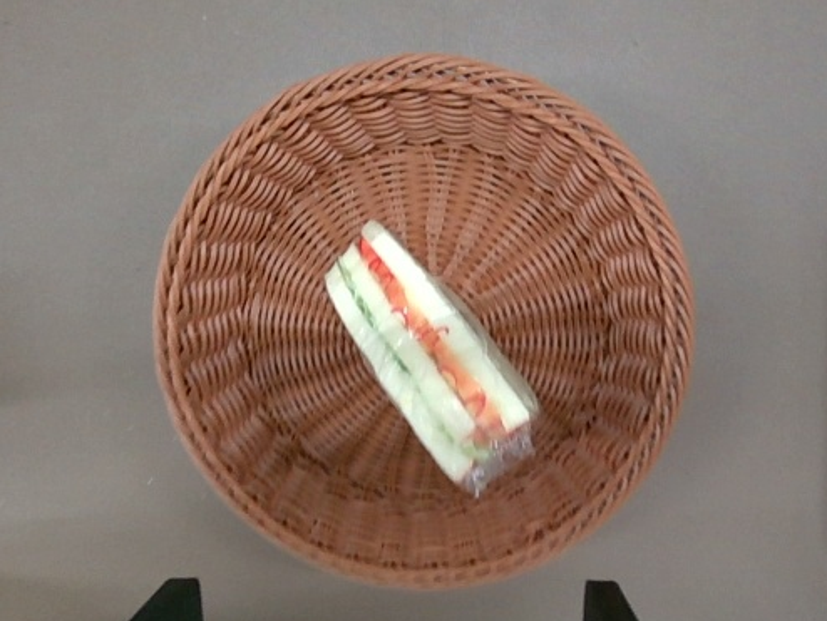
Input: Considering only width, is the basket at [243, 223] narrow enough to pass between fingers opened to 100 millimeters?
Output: No
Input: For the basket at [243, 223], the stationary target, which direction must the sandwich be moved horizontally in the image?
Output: Left
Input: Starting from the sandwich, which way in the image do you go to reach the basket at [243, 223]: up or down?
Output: Up
